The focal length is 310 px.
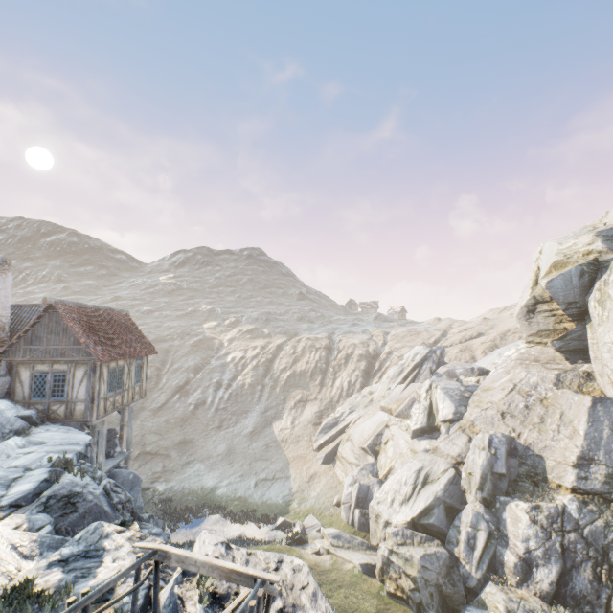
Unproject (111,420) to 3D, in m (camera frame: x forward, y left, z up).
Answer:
(35.84, 22.79, -13.27)

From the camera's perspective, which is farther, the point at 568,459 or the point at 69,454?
the point at 568,459

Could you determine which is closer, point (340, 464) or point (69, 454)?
point (69, 454)

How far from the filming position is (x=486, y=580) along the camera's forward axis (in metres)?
14.7

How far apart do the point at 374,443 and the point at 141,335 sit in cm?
2131

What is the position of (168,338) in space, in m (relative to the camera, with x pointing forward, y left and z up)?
(58.19, 26.28, -6.09)

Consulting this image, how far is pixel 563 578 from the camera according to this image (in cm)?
1324

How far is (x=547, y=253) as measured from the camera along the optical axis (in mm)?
23281

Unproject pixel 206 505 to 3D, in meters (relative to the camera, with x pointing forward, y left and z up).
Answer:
(25.12, 8.20, -16.29)

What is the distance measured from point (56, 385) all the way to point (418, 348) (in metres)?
32.8

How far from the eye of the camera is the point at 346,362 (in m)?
48.3

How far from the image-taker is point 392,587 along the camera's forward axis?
608 inches

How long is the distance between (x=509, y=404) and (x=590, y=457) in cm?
551

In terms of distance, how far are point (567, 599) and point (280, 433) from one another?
88.4ft

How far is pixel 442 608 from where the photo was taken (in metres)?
14.5

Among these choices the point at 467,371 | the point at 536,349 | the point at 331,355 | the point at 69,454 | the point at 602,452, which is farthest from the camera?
the point at 331,355

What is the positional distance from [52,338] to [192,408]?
26512 millimetres

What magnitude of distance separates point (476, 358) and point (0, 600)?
44.5 meters

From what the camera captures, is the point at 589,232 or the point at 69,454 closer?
the point at 69,454

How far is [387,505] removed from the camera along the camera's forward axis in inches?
778

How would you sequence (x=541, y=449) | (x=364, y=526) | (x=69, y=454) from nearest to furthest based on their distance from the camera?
(x=69, y=454) → (x=541, y=449) → (x=364, y=526)

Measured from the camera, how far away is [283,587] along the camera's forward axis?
4824mm

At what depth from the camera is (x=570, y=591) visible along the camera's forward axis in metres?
13.0
